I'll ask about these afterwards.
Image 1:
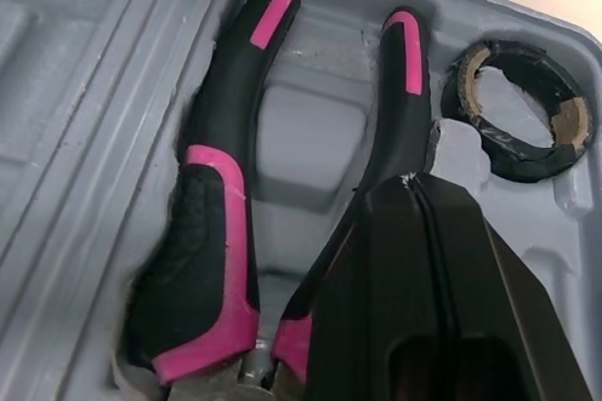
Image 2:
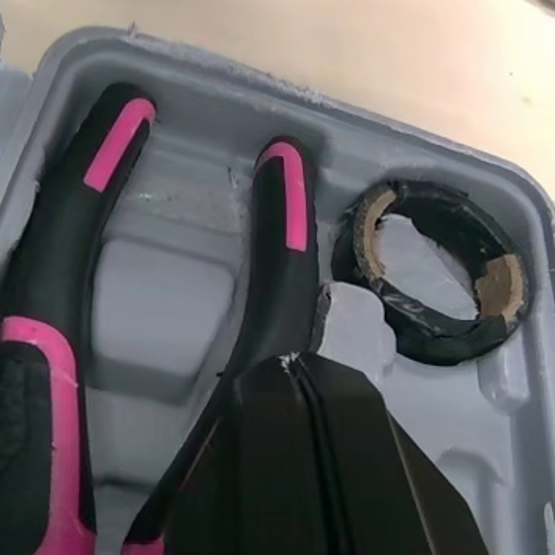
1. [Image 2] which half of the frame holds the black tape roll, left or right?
right
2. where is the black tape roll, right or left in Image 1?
right
